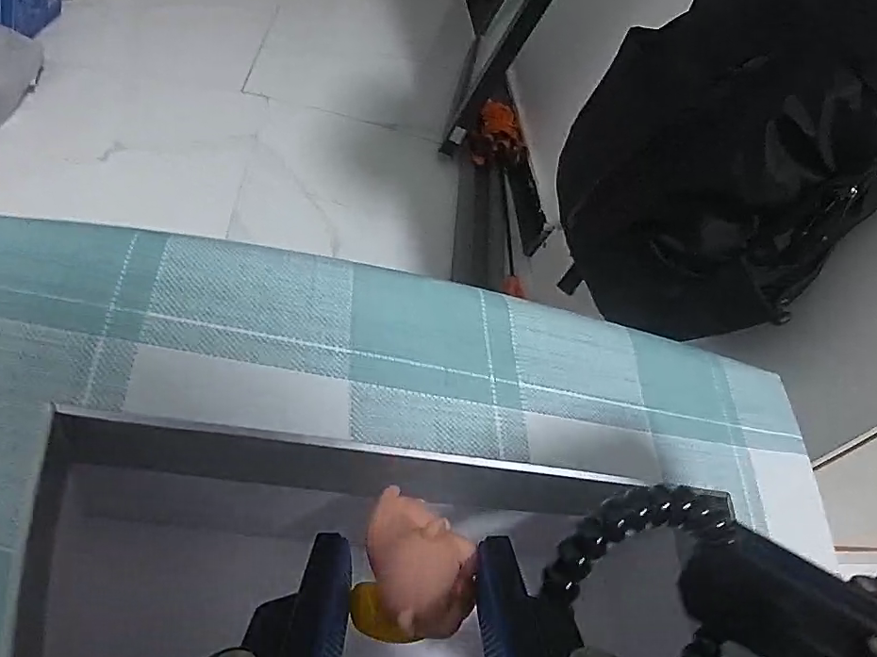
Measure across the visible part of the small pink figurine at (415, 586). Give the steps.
Actual size ≈ 2.7 cm
Edge pixels: (404, 641), (432, 510)
Size in pixels = √((432 - 404)² + (641 - 510)²) = 134 px
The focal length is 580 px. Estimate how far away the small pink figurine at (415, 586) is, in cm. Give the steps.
Distance from the camera = focal length × actual size / size in pixels = 580 × 2.7 / 134 = 11.7 cm
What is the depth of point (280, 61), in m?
0.993
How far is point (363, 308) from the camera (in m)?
0.218
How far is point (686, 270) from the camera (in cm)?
42.7
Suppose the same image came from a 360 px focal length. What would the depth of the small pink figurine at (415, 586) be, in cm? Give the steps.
Distance from the camera = focal length × actual size / size in pixels = 360 × 2.7 / 134 = 7.3 cm
